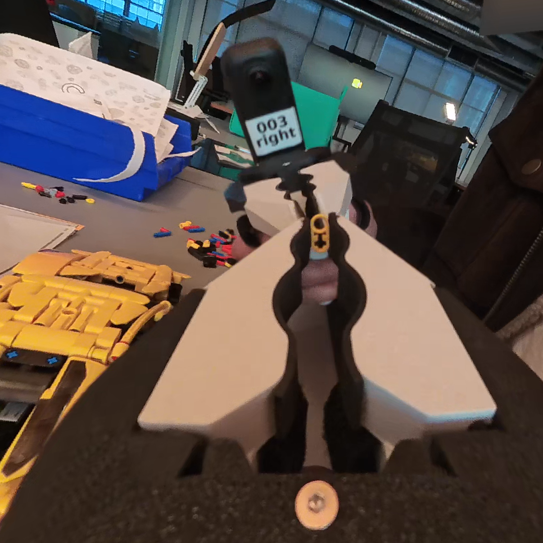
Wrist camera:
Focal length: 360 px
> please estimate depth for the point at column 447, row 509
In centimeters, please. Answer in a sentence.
In camera coordinates, the point at column 447, row 509 has a depth of 4.8 centimeters.
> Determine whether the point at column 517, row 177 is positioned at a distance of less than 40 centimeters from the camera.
yep
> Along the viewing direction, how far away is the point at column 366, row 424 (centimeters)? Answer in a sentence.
From the viewpoint of this photo, the point at column 366, row 424 is 7.6 centimeters away.
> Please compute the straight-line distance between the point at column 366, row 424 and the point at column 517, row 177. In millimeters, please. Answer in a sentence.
The 3D distance between the point at column 366, row 424 and the point at column 517, row 177 comes to 269 millimeters.
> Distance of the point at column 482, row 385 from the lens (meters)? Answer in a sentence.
Along the camera's viewing axis, the point at column 482, row 385 is 0.066 meters out.
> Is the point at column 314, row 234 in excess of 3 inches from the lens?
yep
